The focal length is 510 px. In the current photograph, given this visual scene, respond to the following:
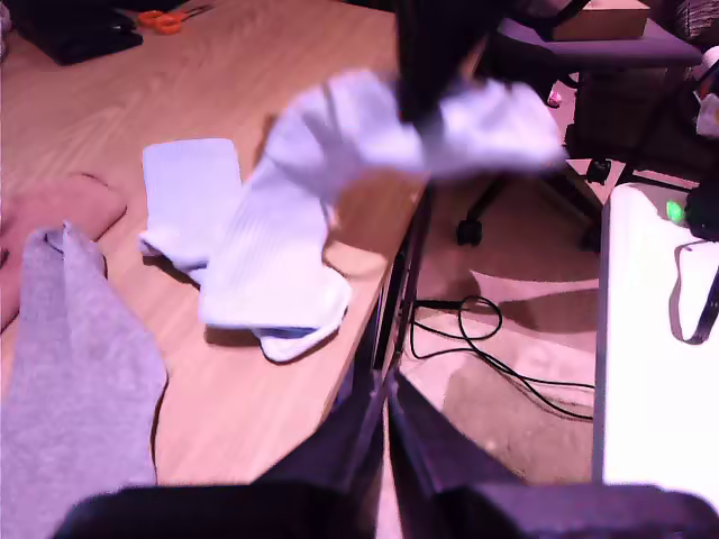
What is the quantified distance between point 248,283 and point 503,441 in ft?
3.057

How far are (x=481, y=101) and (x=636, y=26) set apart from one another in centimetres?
116.6

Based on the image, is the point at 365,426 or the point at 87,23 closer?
the point at 365,426

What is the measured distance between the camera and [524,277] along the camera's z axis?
141.8 cm

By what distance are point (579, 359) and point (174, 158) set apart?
111.6 centimetres

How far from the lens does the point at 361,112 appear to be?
0.249 m

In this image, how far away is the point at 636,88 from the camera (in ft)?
4.916

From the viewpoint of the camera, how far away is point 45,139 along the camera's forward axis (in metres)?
0.418

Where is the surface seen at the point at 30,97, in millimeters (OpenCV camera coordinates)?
(-305, -162, 461)

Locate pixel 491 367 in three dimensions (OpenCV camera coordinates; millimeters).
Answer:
(293, 218, 1202)

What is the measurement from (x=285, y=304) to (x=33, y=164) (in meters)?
0.256

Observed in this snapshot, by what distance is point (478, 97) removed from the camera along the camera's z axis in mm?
248

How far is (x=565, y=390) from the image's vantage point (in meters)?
1.178

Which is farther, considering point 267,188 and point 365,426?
point 267,188

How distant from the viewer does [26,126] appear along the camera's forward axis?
1.412 feet

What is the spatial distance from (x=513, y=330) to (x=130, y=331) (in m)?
1.122

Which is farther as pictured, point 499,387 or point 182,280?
point 499,387

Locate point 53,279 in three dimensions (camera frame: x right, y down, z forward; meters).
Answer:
(-0.182, 0.002, 0.296)

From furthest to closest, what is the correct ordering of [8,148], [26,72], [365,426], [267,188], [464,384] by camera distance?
[464,384] > [26,72] > [8,148] > [267,188] > [365,426]

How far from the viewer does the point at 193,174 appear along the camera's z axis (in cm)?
38.3

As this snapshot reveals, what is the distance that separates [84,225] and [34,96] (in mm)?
202

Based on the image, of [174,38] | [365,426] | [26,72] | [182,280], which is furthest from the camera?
[174,38]

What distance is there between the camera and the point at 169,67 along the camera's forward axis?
1.688ft
